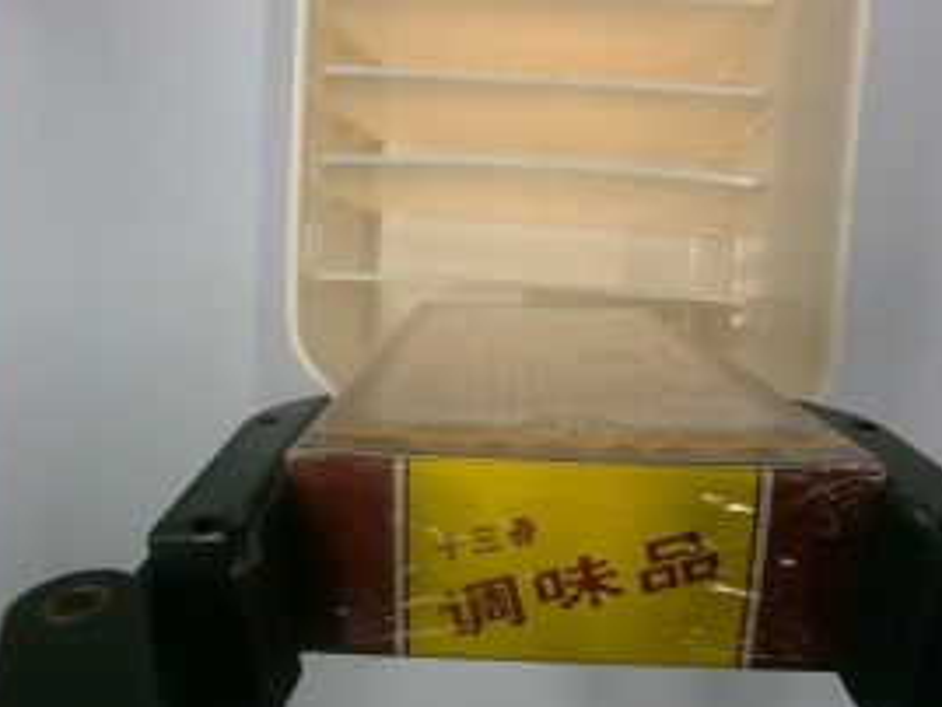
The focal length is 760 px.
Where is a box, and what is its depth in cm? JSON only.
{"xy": [579, 502], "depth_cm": 7.6}
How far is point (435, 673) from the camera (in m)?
0.288
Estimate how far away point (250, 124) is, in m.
0.267
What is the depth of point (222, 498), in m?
0.075
